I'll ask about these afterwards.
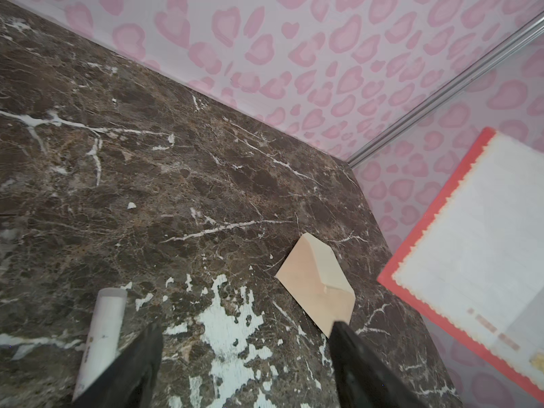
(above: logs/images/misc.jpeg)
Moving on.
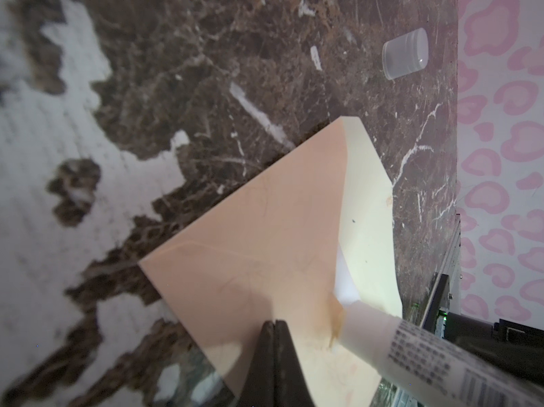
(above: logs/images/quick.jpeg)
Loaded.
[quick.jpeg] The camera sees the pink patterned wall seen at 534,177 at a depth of 44 centimetres.
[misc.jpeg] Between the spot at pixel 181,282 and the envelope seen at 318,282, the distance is 25 centimetres.
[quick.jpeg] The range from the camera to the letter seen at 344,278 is 14 centimetres.
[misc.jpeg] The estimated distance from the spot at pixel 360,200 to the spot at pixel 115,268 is 73 centimetres.
